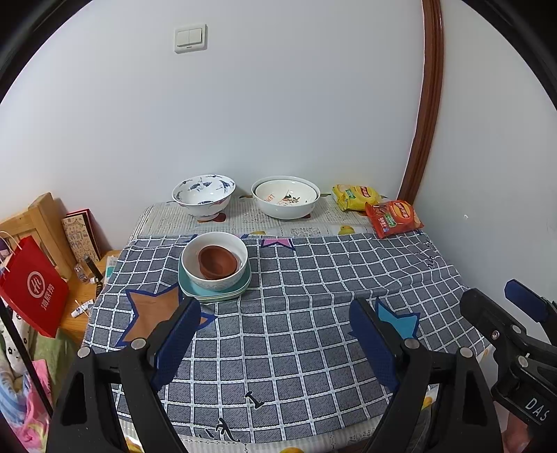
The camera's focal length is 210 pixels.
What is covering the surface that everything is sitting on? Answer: a striped cloth with star shapes
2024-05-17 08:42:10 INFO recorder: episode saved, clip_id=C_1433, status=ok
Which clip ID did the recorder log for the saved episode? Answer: C_1433
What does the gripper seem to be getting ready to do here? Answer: handle or stack bowls
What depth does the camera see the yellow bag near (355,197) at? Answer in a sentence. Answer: The depth of the yellow bag near (355,197) is 63.5 centimeters.
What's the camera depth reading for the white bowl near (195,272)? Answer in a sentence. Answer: The depth of the white bowl near (195,272) is 36.4 centimeters.
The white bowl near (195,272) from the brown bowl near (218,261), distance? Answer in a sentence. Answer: distance from the white bowl near (195,272) to the brown bowl near (218,261) is roughly 5.0 centimeters
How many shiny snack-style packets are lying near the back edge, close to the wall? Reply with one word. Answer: two
